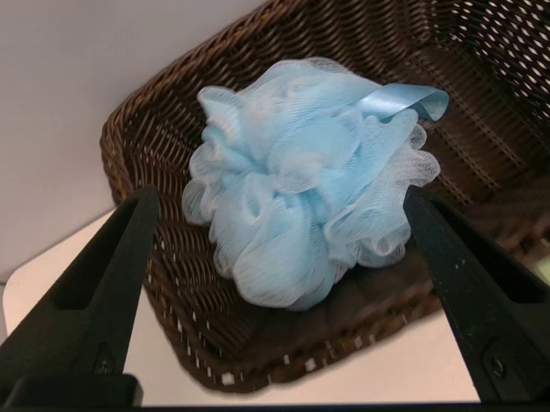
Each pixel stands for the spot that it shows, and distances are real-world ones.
### How far is pixel (474, 75) to pixel (300, 331)?
roughly 9.2 inches

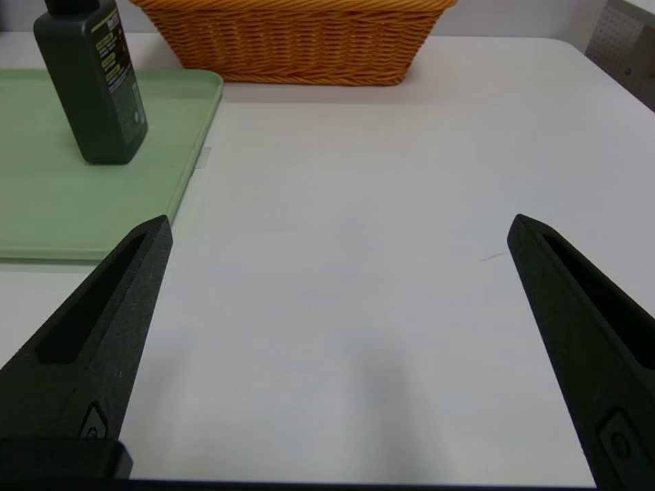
### How far is pixel (651, 410) to the green label near (114, 53)?
roughly 13.1 inches

